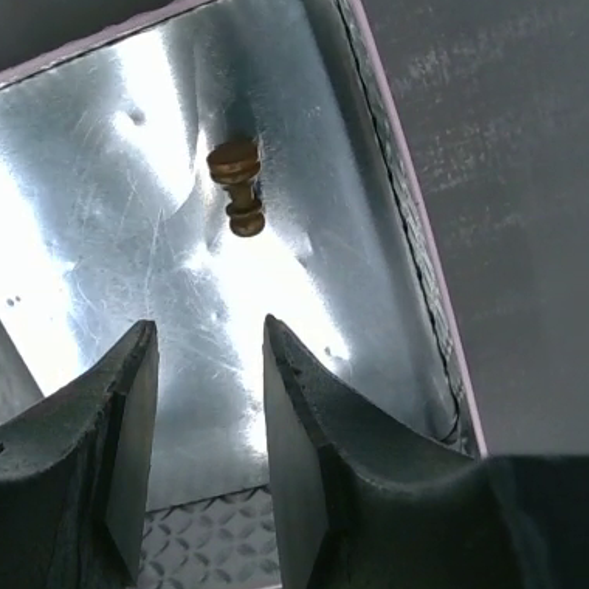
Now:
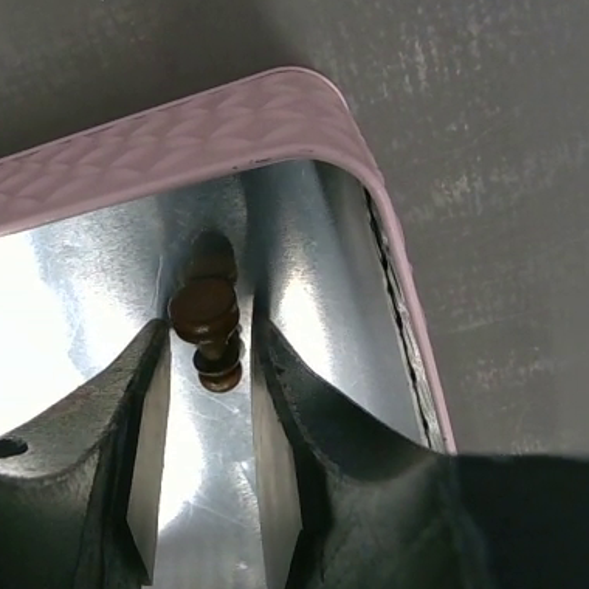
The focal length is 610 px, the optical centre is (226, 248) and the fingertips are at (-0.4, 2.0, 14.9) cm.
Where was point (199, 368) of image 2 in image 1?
[229, 214]
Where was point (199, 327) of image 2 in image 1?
[229, 165]
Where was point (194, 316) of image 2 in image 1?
[223, 160]
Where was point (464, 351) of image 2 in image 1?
[447, 208]
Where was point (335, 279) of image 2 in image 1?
[335, 132]
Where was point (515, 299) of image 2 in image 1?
[484, 158]
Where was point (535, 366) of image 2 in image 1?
[508, 221]
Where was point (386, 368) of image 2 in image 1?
[382, 218]
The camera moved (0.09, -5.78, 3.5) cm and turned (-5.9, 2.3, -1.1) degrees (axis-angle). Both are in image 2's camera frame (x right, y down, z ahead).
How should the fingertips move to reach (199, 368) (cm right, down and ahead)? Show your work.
Same point in image 1: (229, 214)
Lens distortion: small
Corrected for the turn = (229, 214) rotated by (5.9, -2.3, 1.1) degrees = (206, 150)
Disparity in y = 150 - 368 = -218 px
Pixels from centre = 150 - 248 = -98 px
Depth = (focal length · move down - pixels from centre · move ahead) / disparity = (610 · (-5.78) - (-98) · 3.5) / (-218) = (-3525.8 - (-343)) / (-218) = -3182.8 / (-218) = 14.6 cm
Right of the camera = (x - centre x) · depth / focal length = (199 - 226) · 14.6 / 610 = -0.6 cm
Down from the camera = (y - centre y) · depth / focal length = (368 - 248) · 14.6 / 610 = 2.9 cm
Offset = (right, down, depth) - fingertips = (-0.6, 2.9, 14.6) - (-0.4, 2.0, 14.9) = (-0.2, 0.9, -0.3) cm
Is that point where the fingertips would close? yes
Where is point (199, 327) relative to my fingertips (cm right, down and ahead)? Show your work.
Same point in image 1: (229, 165)
Lens distortion: small
Corrected for the turn = (229, 165) rotated by (5.9, -2.3, 1.1) degrees = (207, 100)
Disparity in y = 100 - 327 = -227 px
Pixels from centre = 100 - 248 = -148 px
Depth = (focal length · move down - pixels from centre · move ahead) / disparity = (610 · (-5.78) - (-148) · 3.5) / (-227) = (-3525.8 - (-518)) / (-227) = -3007.8 / (-227) = 13.3 cm
Right of the camera = (x - centre x) · depth / focal length = (199 - 226) · 13.3 / 610 = -0.6 cm
Down from the camera = (y - centre y) · depth / focal length = (327 - 248) · 13.3 / 610 = 1.7 cm
Offset = (right, down, depth) - fingertips = (-0.6, 1.7, 13.3) - (-0.4, 2.0, 14.9) = (-0.2, -0.3, -1.6) cm
Is that point where the fingertips would close? maybe
